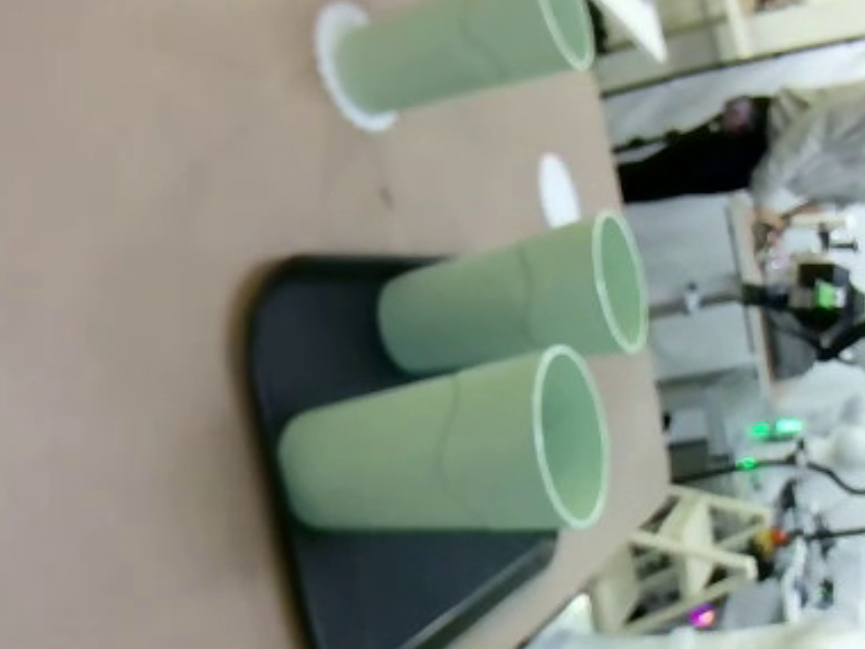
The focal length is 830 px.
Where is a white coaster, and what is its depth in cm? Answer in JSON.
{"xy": [338, 17], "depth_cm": 53.4}
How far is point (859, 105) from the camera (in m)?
1.995
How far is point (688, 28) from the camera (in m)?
3.338
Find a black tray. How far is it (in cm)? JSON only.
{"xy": [388, 597], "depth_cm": 50.5}
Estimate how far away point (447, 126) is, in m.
0.663
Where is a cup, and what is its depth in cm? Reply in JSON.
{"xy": [495, 447], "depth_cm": 36.5}
